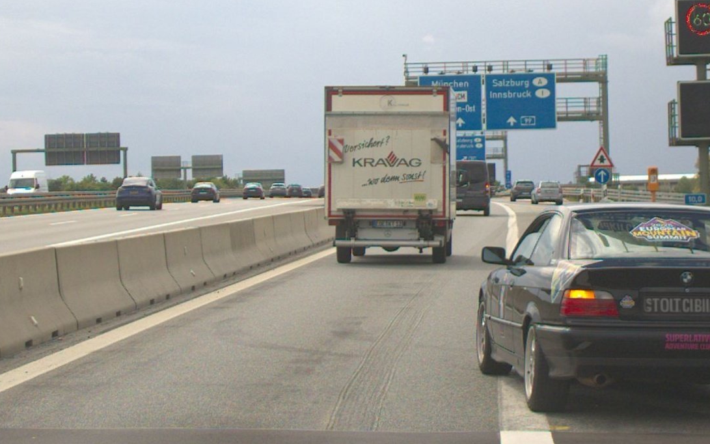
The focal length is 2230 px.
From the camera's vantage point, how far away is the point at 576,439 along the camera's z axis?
43.1 feet

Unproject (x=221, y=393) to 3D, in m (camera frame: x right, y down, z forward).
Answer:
(-0.94, 1.20, 15.75)

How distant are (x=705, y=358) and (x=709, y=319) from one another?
0.99ft

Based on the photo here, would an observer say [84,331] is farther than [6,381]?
Yes

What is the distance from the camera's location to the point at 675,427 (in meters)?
13.6

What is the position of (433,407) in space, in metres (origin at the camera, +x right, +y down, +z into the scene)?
(0.52, 1.23, 14.90)

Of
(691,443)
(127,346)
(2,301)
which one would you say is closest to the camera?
(691,443)

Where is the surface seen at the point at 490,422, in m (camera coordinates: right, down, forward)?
(0.84, 1.24, 13.97)

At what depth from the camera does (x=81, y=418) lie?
14.0m

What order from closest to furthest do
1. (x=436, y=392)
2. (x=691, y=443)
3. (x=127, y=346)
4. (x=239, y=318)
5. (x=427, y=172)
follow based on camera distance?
1. (x=691, y=443)
2. (x=436, y=392)
3. (x=127, y=346)
4. (x=239, y=318)
5. (x=427, y=172)

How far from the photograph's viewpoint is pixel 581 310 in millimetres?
13290

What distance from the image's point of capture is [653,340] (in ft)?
43.3

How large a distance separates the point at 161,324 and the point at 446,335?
3.31m

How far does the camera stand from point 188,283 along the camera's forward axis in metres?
28.6

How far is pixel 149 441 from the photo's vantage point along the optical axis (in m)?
12.9

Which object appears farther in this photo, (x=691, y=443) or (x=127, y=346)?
(x=127, y=346)

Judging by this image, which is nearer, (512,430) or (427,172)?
(512,430)

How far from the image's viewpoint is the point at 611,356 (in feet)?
43.8

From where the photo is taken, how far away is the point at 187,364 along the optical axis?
1814 cm

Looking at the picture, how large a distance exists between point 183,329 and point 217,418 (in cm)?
837

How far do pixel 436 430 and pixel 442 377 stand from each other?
3444 mm

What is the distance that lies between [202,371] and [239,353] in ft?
5.80

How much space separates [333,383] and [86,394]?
6.53 feet
